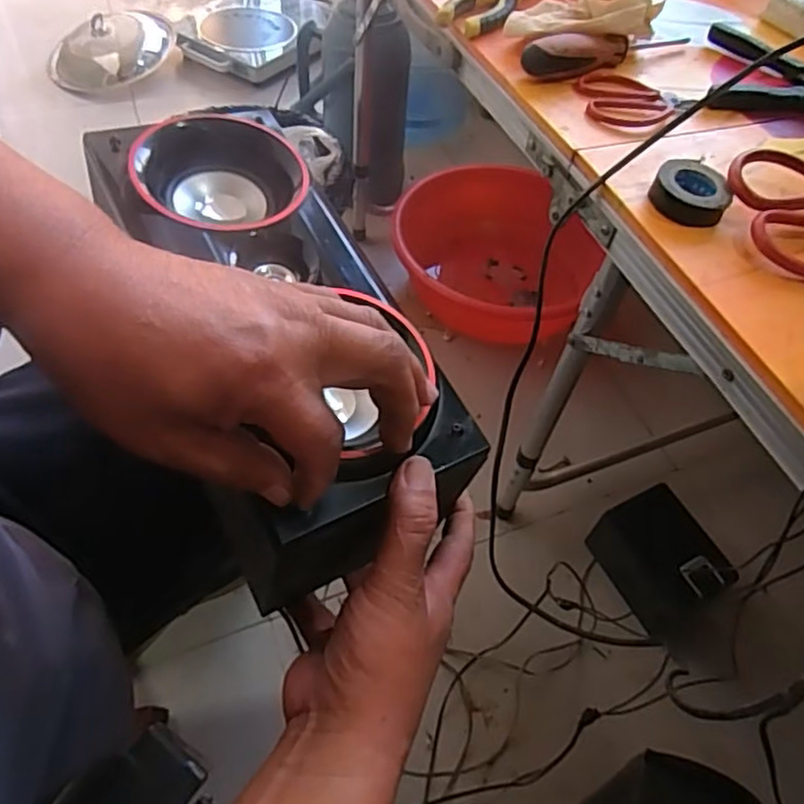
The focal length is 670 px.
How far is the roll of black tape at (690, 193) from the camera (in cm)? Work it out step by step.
Edge pixels: (647, 194), (731, 194)
Physical span ≈ 5.9 cm
Apparent span = 731 − 647 = 84 px
Distance from the camera = focal length × physical span ÷ apparent span = 670 × 5.9 ÷ 84 = 47.1 cm
